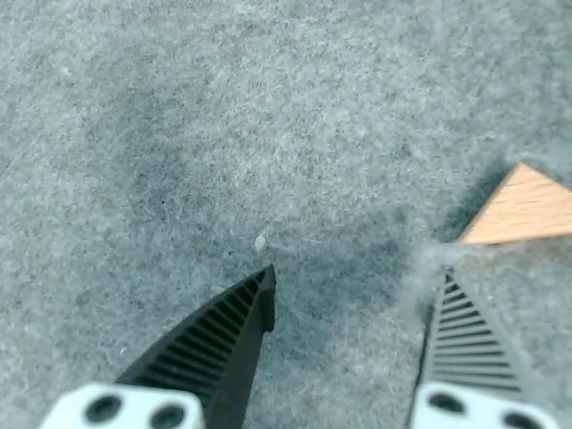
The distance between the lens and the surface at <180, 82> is 6.9 inches.
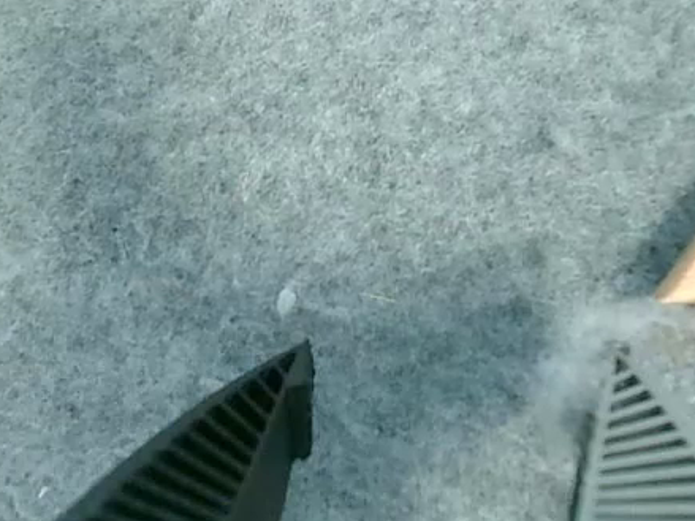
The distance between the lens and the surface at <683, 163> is 5.5 inches.
